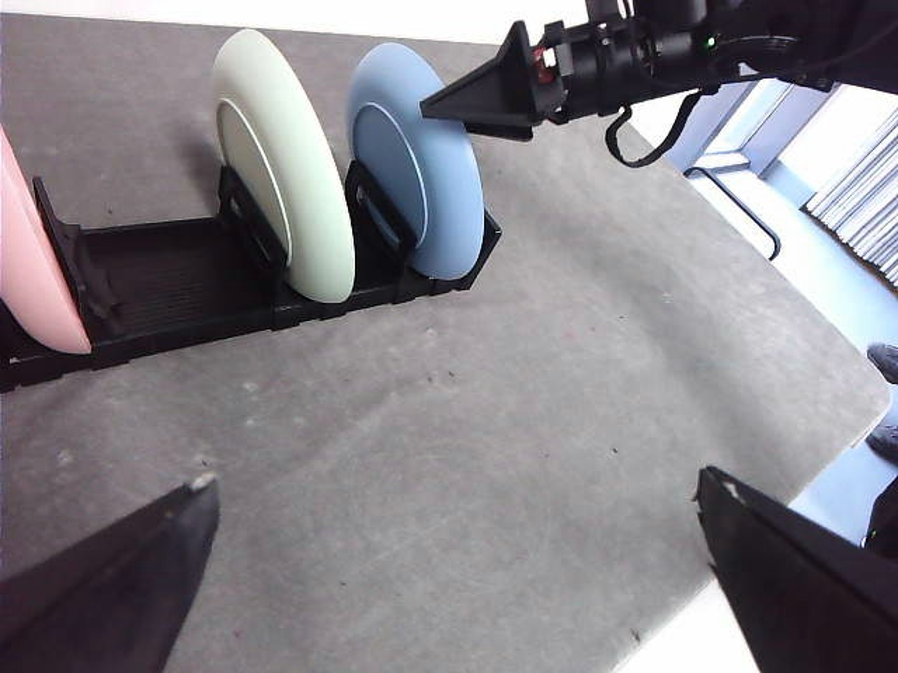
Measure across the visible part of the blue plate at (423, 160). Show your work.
True span: about 18.5 cm
Edges: (367, 55), (471, 269)
Apparent span = sqrt((471 - 367)^2 + (269 - 55)^2) = 238 px
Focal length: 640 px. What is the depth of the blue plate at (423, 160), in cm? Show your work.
Depth = focal length * true span / apparent span = 640 * 18.5 / 238 = 49.7 cm
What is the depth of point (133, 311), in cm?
46.7
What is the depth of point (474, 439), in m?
0.523
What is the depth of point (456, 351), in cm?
58.1
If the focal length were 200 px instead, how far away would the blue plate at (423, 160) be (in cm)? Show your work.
Depth = focal length * true span / apparent span = 200 * 18.5 / 238 = 15.5 cm
